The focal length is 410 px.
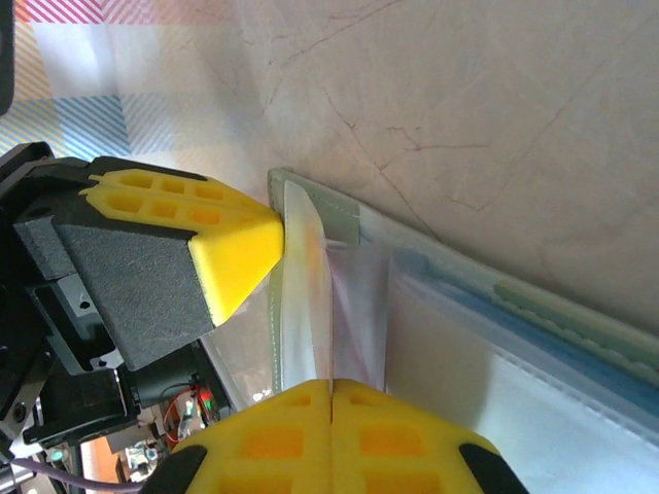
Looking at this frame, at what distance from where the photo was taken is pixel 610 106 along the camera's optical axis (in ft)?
0.173

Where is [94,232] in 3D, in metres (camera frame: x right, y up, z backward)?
(-0.063, 0.004, -0.110)

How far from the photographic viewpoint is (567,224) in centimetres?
6.1

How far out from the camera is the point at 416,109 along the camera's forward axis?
8.3 centimetres

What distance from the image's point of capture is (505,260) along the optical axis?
7.3 centimetres

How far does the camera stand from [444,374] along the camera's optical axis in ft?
0.275

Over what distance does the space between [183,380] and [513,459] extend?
1.277 ft

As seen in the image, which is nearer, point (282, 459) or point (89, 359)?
point (282, 459)

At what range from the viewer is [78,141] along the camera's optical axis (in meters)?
0.560

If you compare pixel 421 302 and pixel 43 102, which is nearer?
pixel 421 302

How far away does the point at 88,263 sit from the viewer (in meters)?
0.114

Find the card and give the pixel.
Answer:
(307, 298)

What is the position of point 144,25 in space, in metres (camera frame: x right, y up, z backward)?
(-0.128, 0.159, -0.285)

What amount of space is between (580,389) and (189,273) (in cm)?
10.2

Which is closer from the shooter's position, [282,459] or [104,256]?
[282,459]

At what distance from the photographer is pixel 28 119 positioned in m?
0.525

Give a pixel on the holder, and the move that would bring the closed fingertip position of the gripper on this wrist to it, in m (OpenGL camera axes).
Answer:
(332,218), offset (0.001, 0.044, -0.025)
